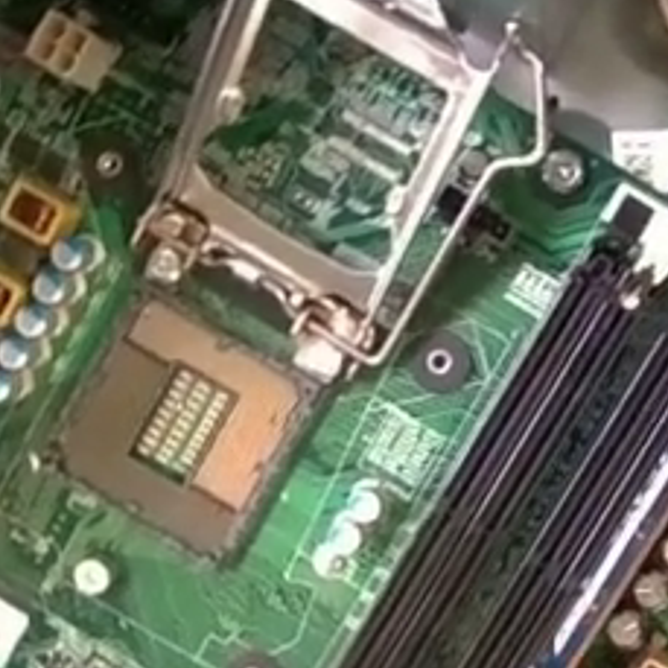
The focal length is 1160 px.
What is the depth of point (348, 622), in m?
0.229
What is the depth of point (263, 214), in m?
0.222
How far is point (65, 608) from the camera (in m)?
0.232
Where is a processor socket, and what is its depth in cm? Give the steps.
Pixel: (191, 404)
Edges: (96, 378), (271, 478)
Size in the image = sqrt((271 - 96)**2 + (478 - 378)**2) = 202 px
Real size ~ 3.9 cm
Depth = focal length * real size / size in the image = 1160 * 3.9 / 202 = 22.4 cm
